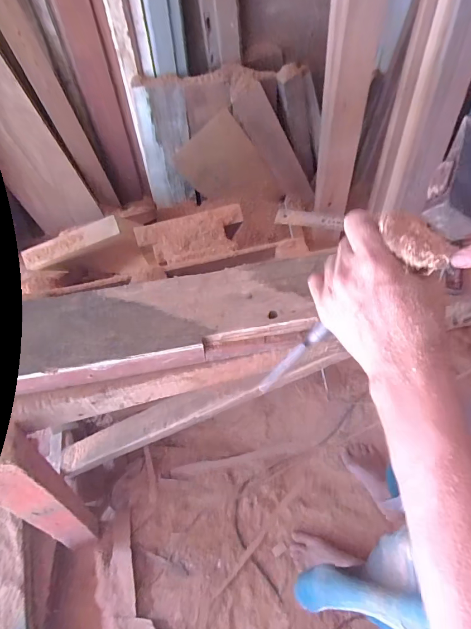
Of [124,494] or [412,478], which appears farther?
[124,494]

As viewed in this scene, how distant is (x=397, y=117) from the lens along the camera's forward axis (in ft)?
4.393

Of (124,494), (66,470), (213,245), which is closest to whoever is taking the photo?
(213,245)

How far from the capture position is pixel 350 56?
3.963 feet

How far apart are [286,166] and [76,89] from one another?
0.757 m

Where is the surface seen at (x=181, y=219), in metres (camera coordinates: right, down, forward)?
(-0.093, -0.163, 0.659)

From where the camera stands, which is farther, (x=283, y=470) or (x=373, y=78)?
(x=373, y=78)

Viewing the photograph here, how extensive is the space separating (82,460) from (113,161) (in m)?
0.911

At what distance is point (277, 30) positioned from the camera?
4.140ft

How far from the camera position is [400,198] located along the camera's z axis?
155.7cm

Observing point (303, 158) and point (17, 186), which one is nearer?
point (17, 186)

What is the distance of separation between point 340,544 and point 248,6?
1.580 metres

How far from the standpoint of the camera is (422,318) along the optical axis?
275mm

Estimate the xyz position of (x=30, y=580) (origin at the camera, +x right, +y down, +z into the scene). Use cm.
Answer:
(-47.7, 62.0, 89.3)

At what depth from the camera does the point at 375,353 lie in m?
0.291

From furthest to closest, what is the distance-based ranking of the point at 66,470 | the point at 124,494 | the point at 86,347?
the point at 124,494 > the point at 66,470 > the point at 86,347

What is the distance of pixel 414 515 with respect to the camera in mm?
246

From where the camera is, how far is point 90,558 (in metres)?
1.007

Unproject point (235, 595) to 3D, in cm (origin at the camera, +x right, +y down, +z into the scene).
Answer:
(0.1, 70.7, 96.6)

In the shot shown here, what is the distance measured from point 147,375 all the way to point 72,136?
0.961m

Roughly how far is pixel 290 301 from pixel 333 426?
2.596 feet

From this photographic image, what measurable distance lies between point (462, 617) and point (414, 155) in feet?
5.114

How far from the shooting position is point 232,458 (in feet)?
3.620
